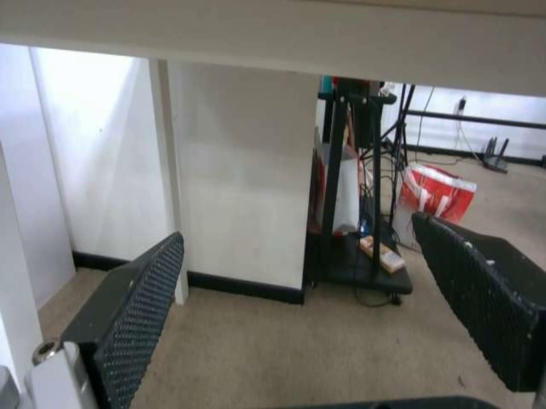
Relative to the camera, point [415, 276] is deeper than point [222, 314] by 23.7 cm.
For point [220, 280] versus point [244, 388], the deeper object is point [220, 280].
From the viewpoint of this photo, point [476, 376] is 83.1 cm away.
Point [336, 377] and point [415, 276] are 59.6 cm apart.
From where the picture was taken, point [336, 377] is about 80.0 cm away.
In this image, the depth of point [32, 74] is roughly 80.8 cm.
